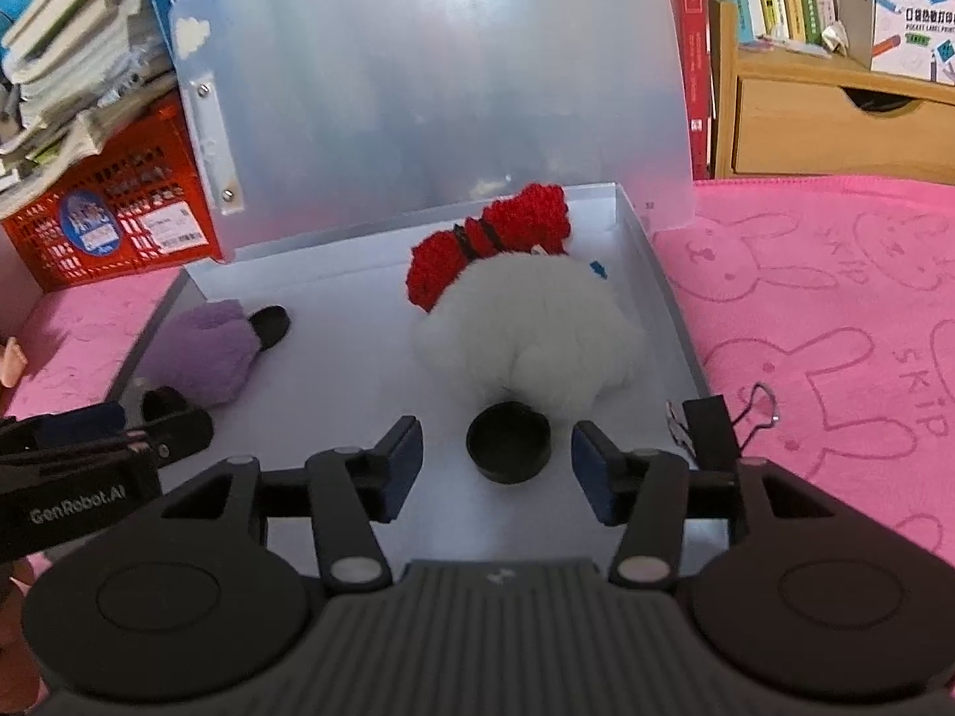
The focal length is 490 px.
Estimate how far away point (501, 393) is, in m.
0.194
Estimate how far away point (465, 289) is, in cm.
20.6
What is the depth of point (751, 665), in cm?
3.7
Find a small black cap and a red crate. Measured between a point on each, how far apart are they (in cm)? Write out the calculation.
Small black cap: pixel (508, 440), depth ≈ 18.8 cm
Red crate: pixel (128, 211), depth ≈ 33.4 cm
Difference in the image plane ≈ 35.8 cm
Depth difference = 33.4 - 18.8 = 14.6 cm
Straight-line distance = sqrt(difference in the image plane^2 + depth difference^2) = sqrt(35.8^2 + 14.6^2) = 38.7 cm
